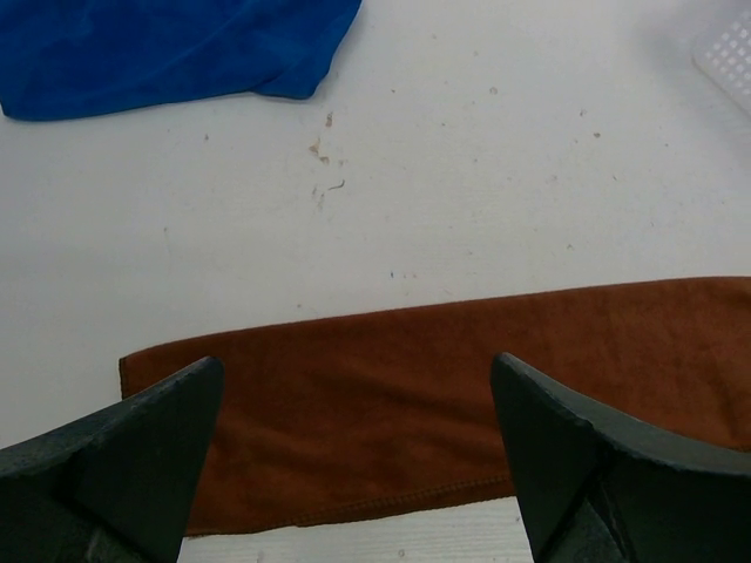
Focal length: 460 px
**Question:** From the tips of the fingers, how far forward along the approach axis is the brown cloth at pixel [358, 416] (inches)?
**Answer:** 2.7 in or so.

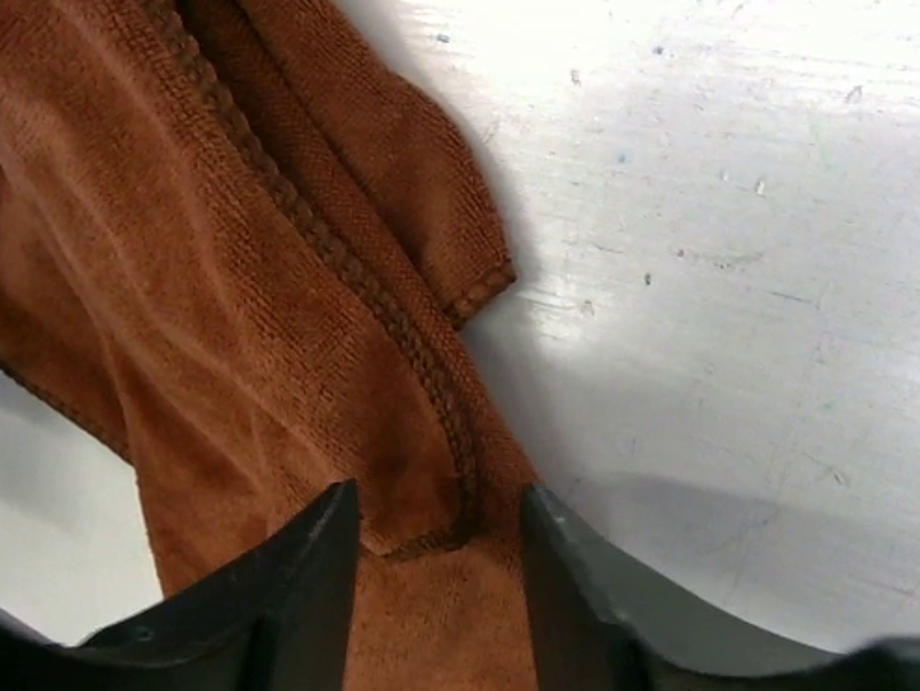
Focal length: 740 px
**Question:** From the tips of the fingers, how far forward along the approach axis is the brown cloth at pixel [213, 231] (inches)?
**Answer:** 1.6 in or so.

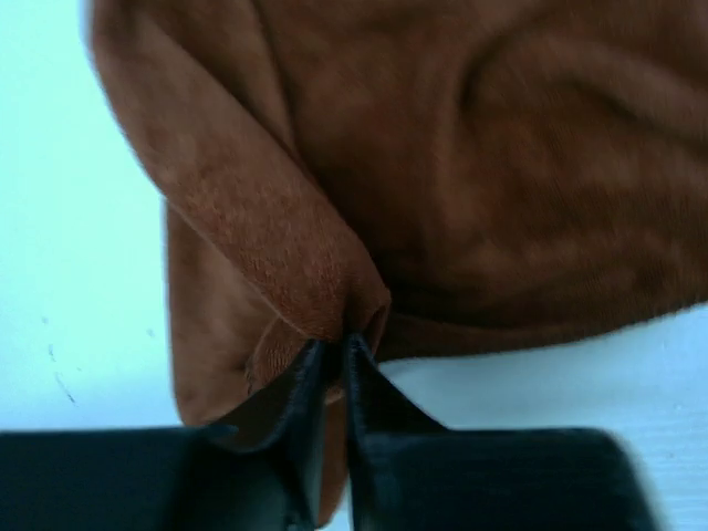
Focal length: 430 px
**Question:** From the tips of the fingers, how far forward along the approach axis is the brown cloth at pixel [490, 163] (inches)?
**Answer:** 2.2 in or so.

